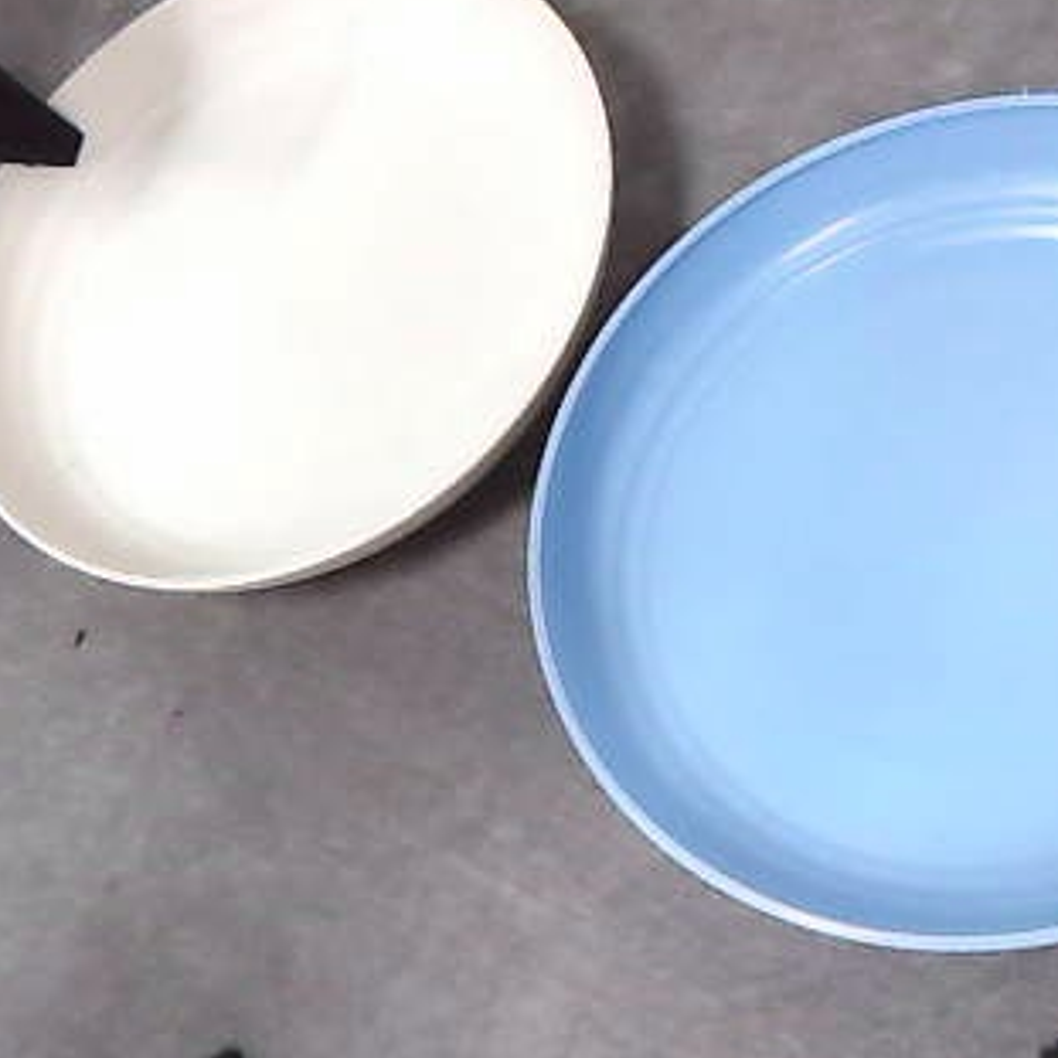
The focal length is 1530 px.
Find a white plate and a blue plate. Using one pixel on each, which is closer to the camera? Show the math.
White plate: at (263, 260), depth ≈ 44.0 cm
Blue plate: at (1012, 515), depth ≈ 34.4 cm
Compare the depths: 34.4 < 44.0
Closer to the camera: blue plate
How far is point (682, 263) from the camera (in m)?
0.369
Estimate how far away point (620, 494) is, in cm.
37.0
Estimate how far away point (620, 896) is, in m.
0.351
